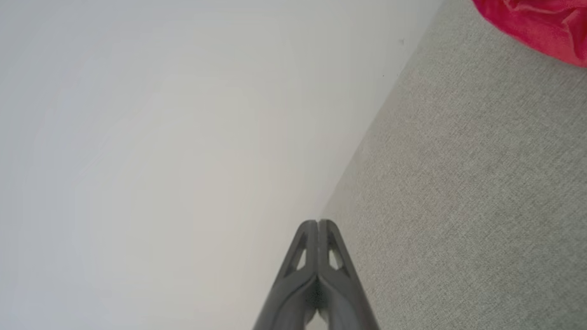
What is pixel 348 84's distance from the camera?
594 millimetres

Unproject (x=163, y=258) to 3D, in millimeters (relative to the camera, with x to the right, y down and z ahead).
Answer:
(-270, 196, 671)

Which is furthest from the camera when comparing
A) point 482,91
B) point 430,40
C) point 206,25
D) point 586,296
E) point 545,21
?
point 206,25

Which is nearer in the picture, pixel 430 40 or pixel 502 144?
pixel 502 144

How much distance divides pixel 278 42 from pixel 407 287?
0.465 meters

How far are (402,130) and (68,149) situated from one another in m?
0.603

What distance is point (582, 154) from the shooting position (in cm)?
13.8

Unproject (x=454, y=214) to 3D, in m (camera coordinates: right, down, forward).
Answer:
(0.107, 0.033, 0.202)

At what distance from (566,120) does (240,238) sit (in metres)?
0.598

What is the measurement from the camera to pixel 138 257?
68.4 cm

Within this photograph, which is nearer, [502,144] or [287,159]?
[502,144]

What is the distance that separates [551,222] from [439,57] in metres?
0.197

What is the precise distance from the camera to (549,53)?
0.153 m

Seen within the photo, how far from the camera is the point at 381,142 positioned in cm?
34.6

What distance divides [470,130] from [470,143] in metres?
0.011

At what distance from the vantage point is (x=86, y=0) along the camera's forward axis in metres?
0.506

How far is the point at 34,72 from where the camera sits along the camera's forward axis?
0.552 meters

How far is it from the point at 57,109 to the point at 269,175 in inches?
15.44

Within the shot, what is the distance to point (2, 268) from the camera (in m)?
0.693

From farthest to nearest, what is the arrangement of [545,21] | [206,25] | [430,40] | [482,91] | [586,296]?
[206,25]
[430,40]
[482,91]
[545,21]
[586,296]

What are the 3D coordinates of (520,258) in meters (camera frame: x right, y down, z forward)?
(0.116, 0.048, 0.151)

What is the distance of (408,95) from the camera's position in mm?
324

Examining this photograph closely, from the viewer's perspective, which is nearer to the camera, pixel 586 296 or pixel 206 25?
pixel 586 296
